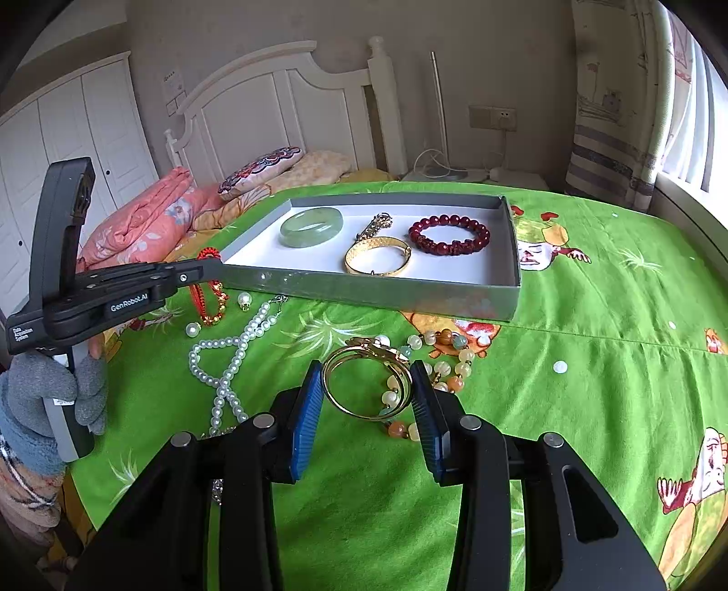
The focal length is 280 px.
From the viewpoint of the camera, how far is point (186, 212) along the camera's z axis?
975mm

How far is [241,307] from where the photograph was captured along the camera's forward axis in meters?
0.247

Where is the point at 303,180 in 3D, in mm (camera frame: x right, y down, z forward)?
(-216, -416, 889)

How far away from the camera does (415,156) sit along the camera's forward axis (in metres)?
0.987

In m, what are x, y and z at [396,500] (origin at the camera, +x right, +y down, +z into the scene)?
(0.014, 0.097, 0.111)

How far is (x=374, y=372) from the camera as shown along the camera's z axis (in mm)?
174

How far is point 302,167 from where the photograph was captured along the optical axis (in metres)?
0.947

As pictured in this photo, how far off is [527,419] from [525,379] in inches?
1.07

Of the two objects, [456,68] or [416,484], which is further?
[456,68]

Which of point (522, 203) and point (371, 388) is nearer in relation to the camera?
point (371, 388)

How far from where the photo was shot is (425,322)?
199mm

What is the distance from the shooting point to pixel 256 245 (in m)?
0.328

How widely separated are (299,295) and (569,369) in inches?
8.58

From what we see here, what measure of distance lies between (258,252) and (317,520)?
0.294 meters

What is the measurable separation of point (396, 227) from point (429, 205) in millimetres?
52

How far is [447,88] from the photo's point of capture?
0.763 meters

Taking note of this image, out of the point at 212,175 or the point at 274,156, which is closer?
the point at 274,156
